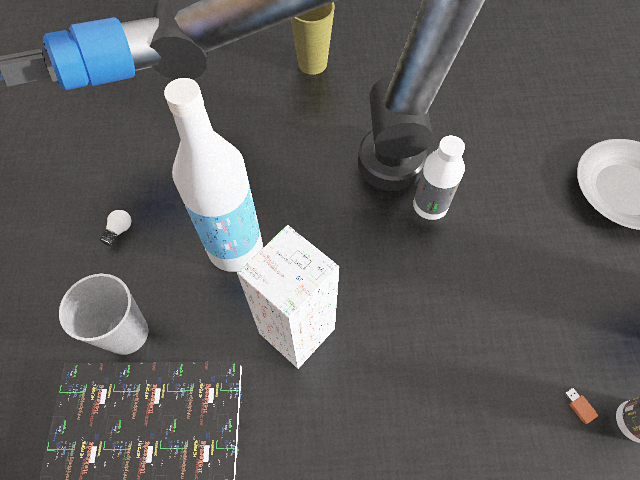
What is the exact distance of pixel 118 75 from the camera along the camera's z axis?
63.8 centimetres

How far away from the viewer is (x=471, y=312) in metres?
0.665

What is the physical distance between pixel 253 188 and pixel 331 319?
0.821ft

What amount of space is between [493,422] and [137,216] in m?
0.540

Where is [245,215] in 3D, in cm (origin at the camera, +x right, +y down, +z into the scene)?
(-8.6, -2.8, 59.1)

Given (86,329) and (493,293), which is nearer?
(86,329)

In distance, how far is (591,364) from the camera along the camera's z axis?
634 mm

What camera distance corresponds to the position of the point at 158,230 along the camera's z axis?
2.364ft

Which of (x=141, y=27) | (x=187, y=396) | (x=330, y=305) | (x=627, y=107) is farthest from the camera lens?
(x=627, y=107)

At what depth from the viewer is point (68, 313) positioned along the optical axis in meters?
0.572

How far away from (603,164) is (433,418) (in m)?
0.457

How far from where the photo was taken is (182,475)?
55.7 cm

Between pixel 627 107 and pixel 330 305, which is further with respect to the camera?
pixel 627 107

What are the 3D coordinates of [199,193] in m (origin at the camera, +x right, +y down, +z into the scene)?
(-0.122, -0.047, 0.522)

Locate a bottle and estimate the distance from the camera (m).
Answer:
[440,179], 0.641 m

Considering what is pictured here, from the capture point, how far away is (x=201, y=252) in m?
0.705

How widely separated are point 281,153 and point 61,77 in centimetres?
31.0

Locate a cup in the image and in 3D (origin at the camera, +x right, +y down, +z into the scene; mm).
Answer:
[102, 313], at (-267, 90, 633)

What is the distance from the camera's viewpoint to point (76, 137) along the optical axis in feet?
2.608
